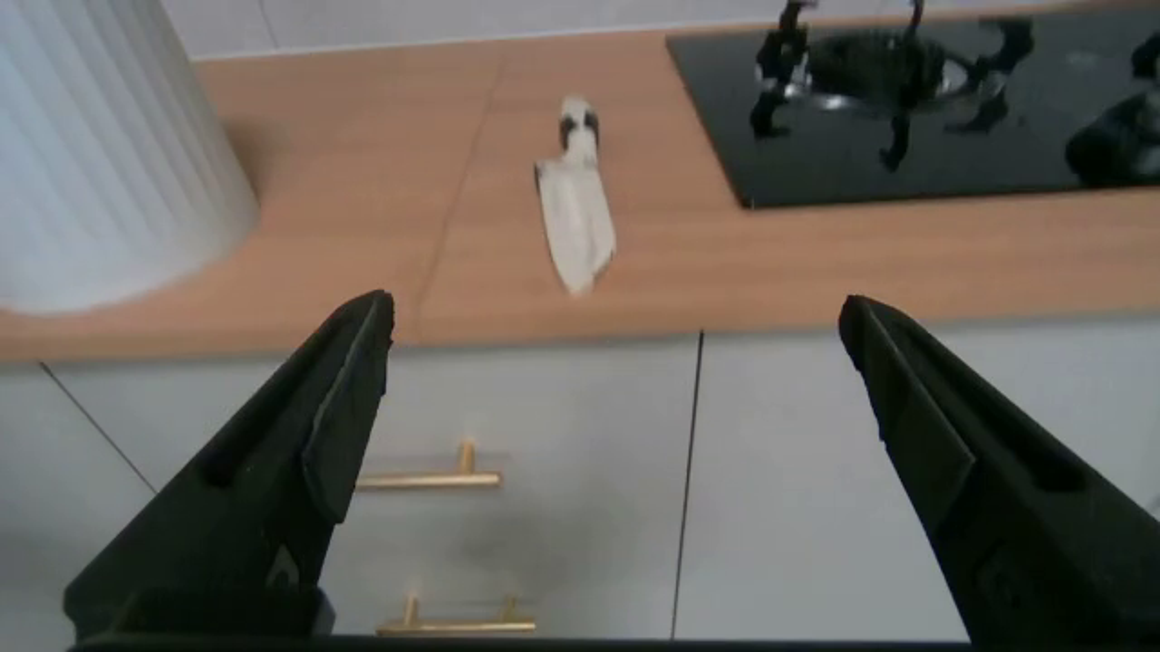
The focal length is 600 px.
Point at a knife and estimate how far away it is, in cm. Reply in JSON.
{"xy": [575, 196], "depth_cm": 38.2}
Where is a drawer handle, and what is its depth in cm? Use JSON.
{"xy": [426, 480], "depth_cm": 42.4}
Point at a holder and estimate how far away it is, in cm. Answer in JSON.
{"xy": [100, 154], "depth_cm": 31.2}
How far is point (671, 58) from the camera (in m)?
0.64
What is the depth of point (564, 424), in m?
0.41
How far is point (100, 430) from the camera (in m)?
0.41
